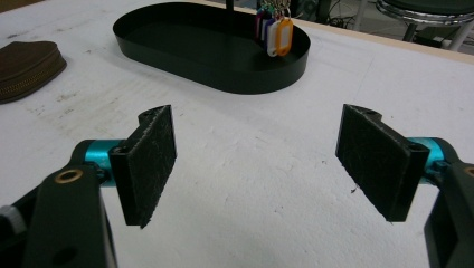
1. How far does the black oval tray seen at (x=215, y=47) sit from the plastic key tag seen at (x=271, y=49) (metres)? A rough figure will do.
Roughly 0.10 m.
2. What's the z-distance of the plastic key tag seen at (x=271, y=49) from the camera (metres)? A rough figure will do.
Roughly 0.30 m.
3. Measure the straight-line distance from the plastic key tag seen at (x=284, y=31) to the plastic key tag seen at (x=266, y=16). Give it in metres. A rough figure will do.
Roughly 0.03 m.
